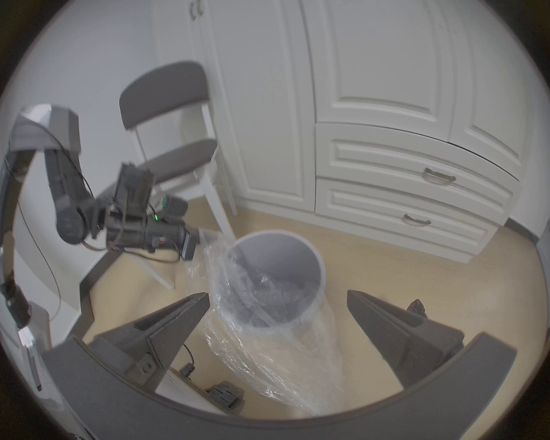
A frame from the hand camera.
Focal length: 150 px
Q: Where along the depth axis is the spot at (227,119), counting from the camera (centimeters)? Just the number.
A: 52.5
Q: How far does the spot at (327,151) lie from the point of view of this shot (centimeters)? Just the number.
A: 43.3
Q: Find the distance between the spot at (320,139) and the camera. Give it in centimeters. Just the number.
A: 42.0
